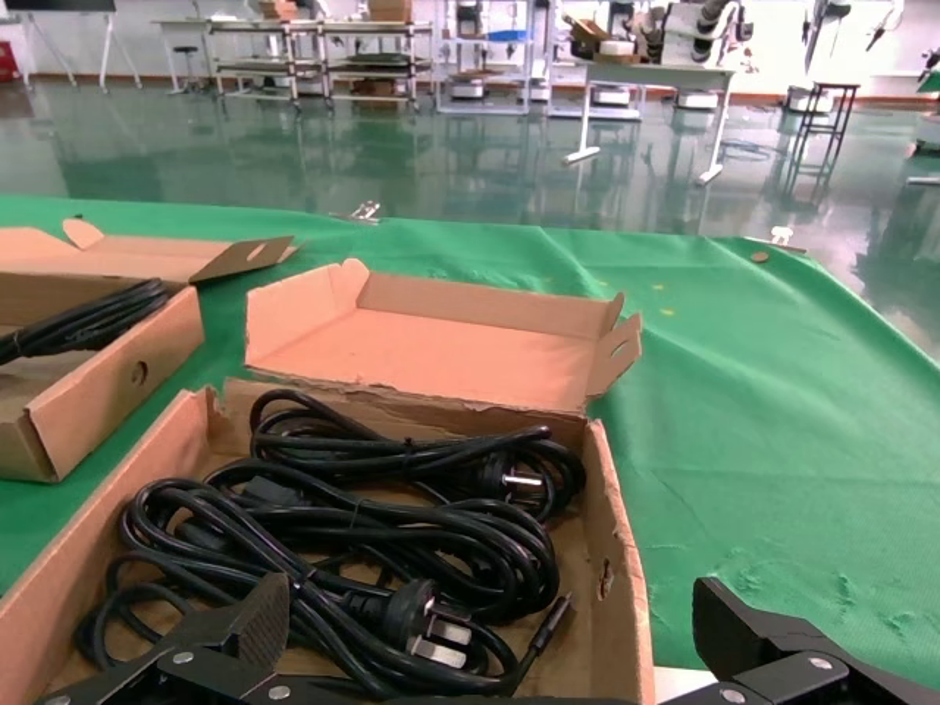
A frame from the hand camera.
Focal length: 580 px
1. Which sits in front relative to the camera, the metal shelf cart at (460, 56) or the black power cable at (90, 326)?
black power cable
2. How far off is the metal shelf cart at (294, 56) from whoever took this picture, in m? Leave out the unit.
4.906
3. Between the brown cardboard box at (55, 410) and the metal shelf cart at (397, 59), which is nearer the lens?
brown cardboard box
